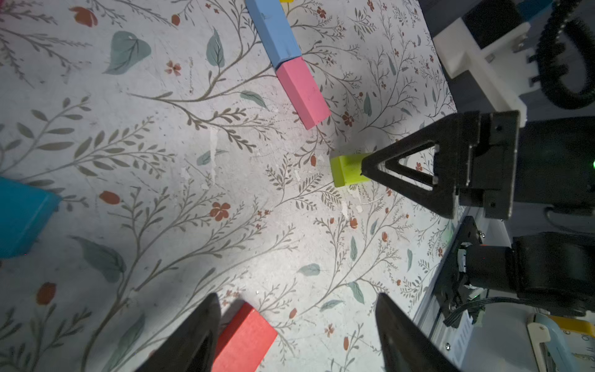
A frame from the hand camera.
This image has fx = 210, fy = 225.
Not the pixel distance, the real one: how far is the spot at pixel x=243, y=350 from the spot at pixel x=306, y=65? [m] 0.227 m
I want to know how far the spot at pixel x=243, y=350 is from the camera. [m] 0.135 m
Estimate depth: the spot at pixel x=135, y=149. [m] 0.131 m
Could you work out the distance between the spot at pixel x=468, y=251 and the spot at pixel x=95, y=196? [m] 0.469 m
